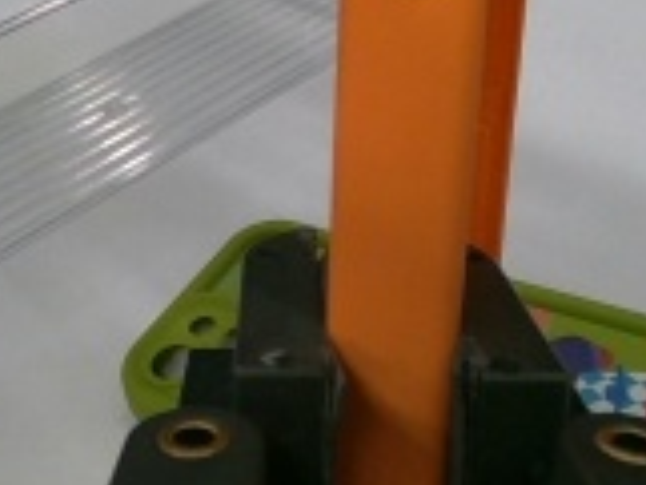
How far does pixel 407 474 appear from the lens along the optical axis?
0.080m

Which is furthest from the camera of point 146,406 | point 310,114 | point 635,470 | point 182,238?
point 310,114

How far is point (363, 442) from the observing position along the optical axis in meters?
0.079

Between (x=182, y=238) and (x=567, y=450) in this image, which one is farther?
(x=182, y=238)

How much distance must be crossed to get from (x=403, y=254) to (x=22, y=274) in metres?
0.234

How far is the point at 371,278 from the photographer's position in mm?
73

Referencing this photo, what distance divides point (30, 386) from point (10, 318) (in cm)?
3.2

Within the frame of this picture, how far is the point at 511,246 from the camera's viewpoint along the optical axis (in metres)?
0.260

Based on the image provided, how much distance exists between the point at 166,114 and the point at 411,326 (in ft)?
0.926

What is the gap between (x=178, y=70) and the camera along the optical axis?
368 millimetres

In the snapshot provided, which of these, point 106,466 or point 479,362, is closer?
point 479,362

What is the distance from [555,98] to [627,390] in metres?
0.143

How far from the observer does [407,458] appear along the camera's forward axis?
0.259 ft

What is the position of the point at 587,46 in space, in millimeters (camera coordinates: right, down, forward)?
(101, -76, 340)

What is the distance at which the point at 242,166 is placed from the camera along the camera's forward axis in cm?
31.0

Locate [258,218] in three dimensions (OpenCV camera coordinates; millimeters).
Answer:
(-21, -8, 287)

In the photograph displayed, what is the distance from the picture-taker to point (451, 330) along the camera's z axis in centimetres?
7.6

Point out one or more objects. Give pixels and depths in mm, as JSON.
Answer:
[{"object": "orange phone case", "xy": [427, 118], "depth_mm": 68}]
